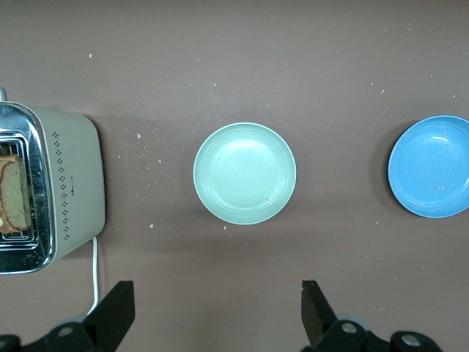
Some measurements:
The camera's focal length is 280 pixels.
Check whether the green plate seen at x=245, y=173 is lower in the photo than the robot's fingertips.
No

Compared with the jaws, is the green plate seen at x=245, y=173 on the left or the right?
Right

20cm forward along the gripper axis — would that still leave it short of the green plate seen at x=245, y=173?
Yes

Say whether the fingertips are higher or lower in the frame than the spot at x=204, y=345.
Higher

